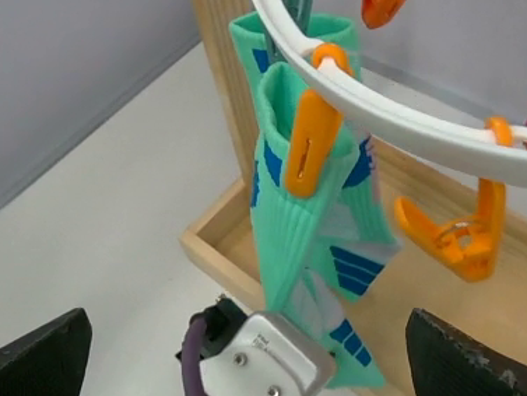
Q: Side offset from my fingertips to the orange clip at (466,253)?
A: Estimate: 7.1 centimeters right.
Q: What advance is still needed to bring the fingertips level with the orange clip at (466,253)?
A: Still 3.2 centimeters.
